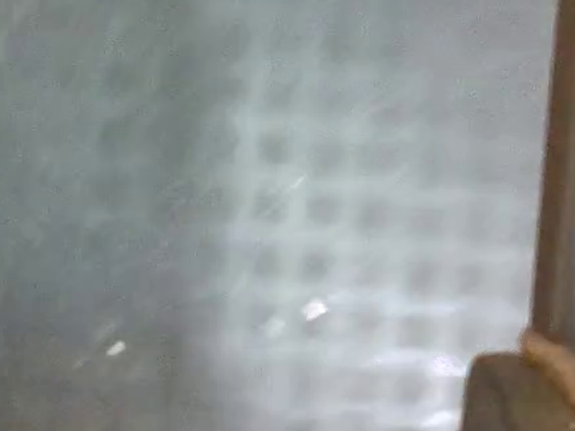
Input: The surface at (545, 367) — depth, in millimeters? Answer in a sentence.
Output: The surface at (545, 367) is at a depth of 107 millimeters.
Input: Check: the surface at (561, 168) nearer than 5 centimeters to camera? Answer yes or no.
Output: No.
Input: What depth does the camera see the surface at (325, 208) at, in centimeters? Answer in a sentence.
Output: The depth of the surface at (325, 208) is 24.4 centimeters.
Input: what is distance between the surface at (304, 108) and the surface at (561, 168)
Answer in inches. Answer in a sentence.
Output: As the crow flies, the surface at (304, 108) to the surface at (561, 168) is 5.7 inches.
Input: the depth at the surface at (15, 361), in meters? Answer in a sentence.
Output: Seen from the camera, the surface at (15, 361) lies at a depth of 0.232 meters.
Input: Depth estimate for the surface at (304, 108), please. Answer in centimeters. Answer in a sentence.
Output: Relative to the camera, the surface at (304, 108) sits at a depth of 24.4 centimeters.
